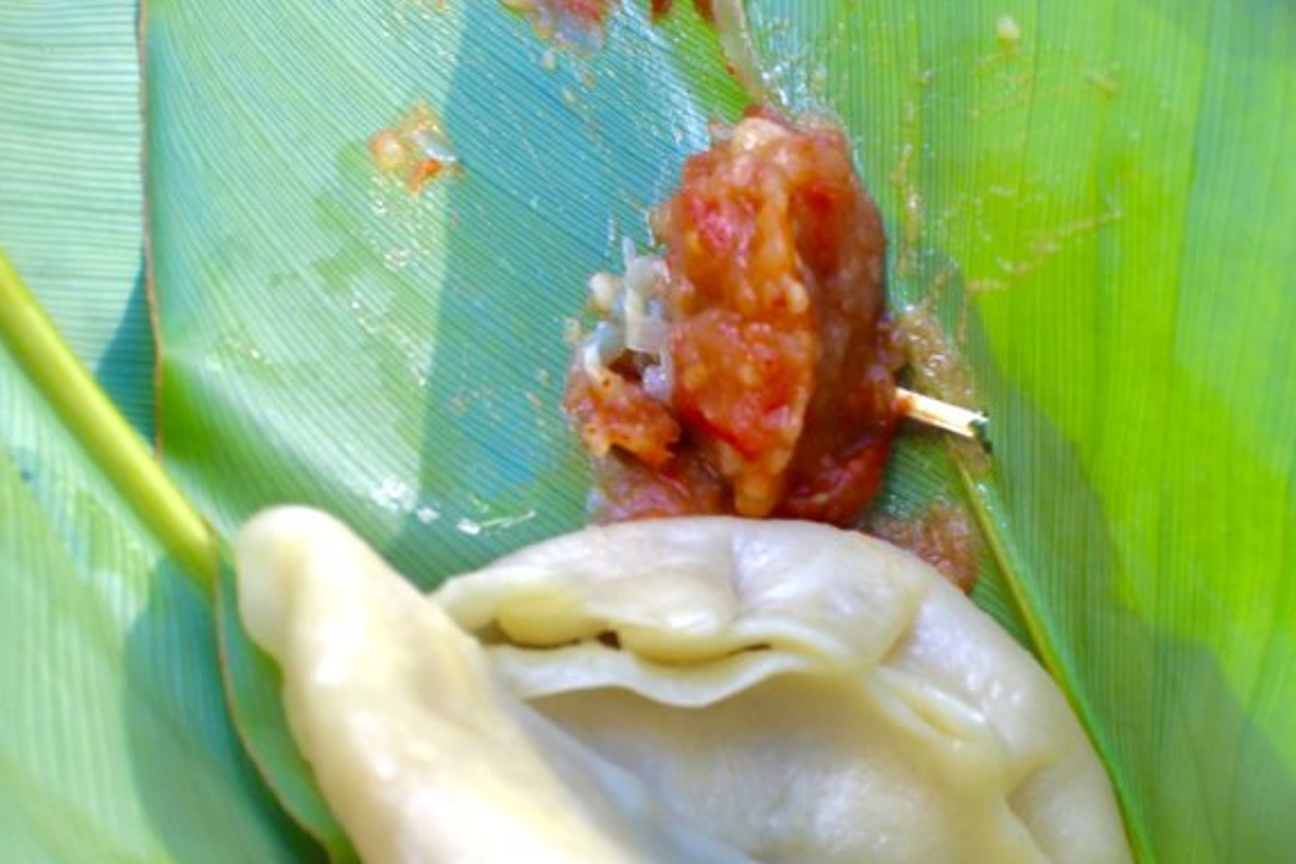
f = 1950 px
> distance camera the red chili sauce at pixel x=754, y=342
Approximately 199 mm.
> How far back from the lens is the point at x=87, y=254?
Approximately 207 mm.
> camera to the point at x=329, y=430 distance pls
Approximately 198 mm.
